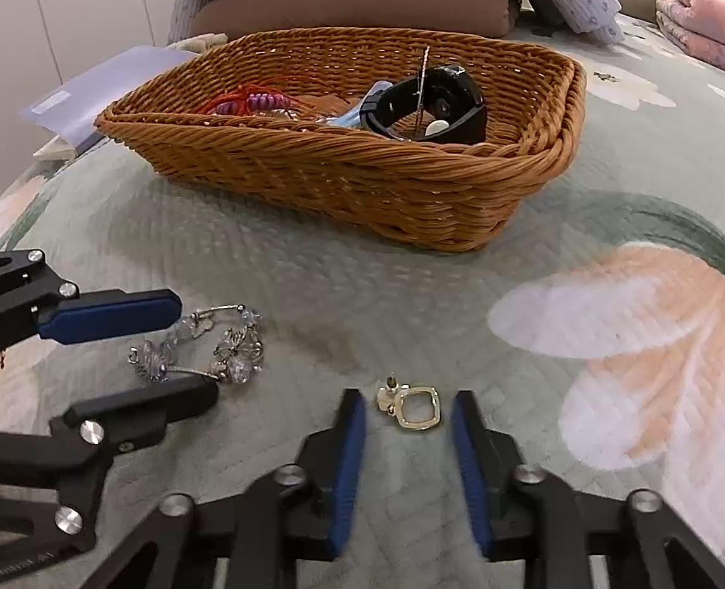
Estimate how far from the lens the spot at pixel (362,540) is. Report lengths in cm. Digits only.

10

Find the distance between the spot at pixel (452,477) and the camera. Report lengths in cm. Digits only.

11

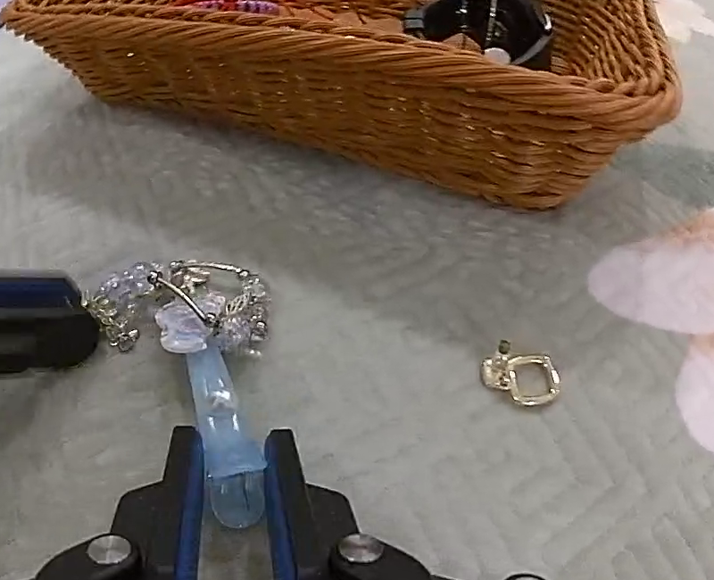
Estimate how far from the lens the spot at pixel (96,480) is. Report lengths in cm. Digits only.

12

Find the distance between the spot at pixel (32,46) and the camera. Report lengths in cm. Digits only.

32

